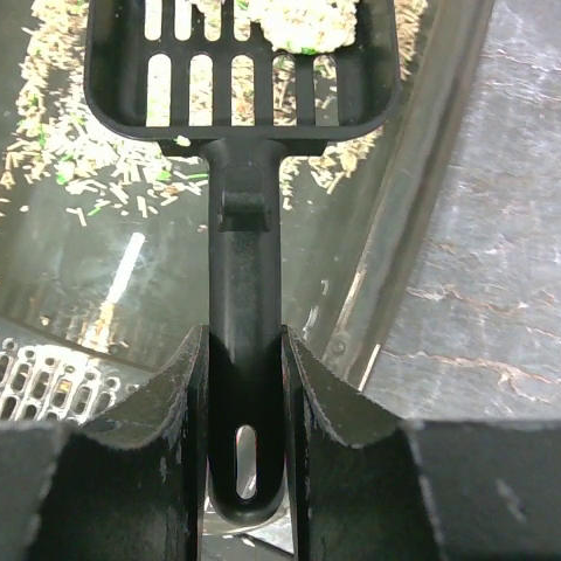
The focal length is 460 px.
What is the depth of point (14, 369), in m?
0.209
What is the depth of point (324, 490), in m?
0.065
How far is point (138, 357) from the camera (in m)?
0.277
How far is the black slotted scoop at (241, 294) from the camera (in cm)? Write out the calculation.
Actual size ≈ 16.1 cm
Edges: (241, 41), (241, 523)
Apparent size = 523 - 41 = 482 px
Depth = focal length × actual size / apparent size = 460 × 16.1 / 482 = 15.4 cm
